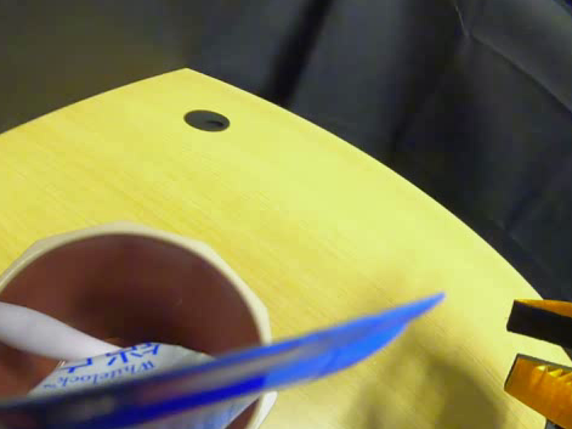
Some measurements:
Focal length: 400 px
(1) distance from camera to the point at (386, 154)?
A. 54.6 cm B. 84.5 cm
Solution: B
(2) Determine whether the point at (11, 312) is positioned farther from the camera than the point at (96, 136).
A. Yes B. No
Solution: B
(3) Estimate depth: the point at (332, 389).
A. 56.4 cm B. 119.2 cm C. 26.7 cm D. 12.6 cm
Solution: C
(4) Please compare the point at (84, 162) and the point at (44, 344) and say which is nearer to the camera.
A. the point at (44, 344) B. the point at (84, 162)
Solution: A
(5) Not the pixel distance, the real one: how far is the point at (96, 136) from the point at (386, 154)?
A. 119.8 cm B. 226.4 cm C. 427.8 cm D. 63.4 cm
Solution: D
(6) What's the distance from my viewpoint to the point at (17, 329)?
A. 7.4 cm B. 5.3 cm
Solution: A
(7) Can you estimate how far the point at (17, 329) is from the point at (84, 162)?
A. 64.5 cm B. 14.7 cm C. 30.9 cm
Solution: C
